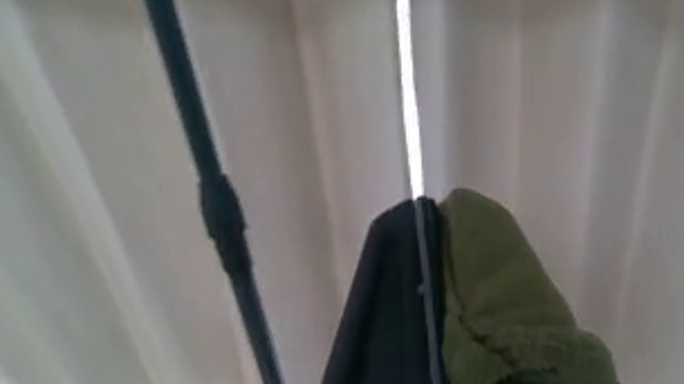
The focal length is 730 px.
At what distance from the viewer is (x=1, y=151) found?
0.957 metres

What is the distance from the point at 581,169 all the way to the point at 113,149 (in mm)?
545

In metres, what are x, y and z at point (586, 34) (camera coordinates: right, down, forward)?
(0.239, -0.153, 0.719)

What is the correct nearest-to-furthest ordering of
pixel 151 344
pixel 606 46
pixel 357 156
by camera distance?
pixel 606 46, pixel 357 156, pixel 151 344

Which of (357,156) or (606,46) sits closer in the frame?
(606,46)

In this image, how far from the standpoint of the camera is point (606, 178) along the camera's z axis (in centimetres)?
82.1

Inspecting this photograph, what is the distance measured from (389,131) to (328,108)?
0.077 m

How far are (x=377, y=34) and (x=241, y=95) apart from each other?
0.576ft

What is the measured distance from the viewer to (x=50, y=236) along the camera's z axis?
1059 mm

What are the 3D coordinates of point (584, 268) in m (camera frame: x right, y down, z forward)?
(0.305, 0.095, 0.908)

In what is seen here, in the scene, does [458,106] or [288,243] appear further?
[288,243]

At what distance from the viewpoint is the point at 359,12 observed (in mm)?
750

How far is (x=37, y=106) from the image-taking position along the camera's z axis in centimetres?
87.2

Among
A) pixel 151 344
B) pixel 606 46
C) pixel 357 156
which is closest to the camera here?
pixel 606 46

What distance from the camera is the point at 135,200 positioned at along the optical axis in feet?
3.124

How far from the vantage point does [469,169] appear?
0.859 meters

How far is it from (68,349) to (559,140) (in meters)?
0.862

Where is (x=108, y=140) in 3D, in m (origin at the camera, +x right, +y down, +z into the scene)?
(-0.272, -0.060, 0.889)

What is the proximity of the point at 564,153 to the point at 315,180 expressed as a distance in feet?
1.021

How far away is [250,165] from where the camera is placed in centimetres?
89.6

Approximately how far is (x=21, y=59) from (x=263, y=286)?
40.9 cm

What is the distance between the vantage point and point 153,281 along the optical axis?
1.041 meters

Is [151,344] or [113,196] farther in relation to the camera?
[151,344]
